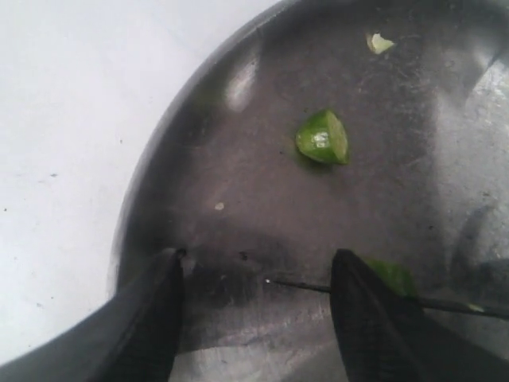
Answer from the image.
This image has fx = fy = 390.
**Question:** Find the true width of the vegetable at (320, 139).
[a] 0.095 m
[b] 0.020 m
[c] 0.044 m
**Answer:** [b] 0.020 m

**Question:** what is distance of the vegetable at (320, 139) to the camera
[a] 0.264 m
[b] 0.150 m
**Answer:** [b] 0.150 m

